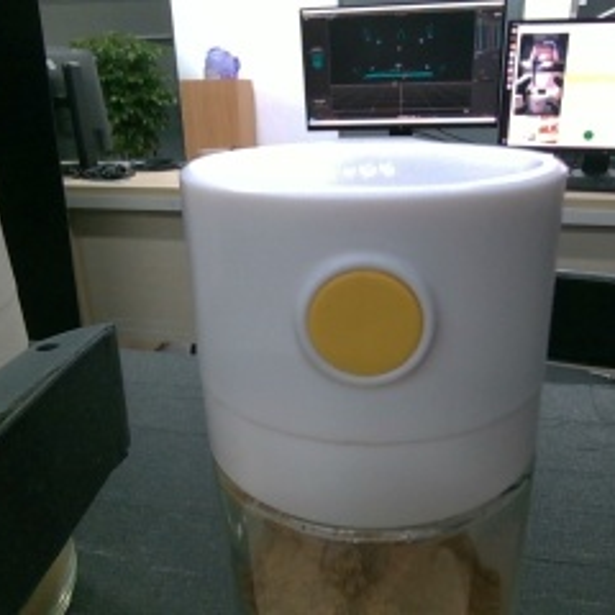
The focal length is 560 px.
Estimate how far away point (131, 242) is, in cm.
164.5
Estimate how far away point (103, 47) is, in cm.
411.3
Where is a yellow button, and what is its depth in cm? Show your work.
Pixel: (367, 319)
Edges: (308, 322), (421, 322)
Span in the image = 421 − 308 = 113 px
Actual span ≈ 1.3 cm
Distance = focal length × actual span ÷ span in the image = 560 × 1.3 ÷ 113 = 6.4 cm
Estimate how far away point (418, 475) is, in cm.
7.5
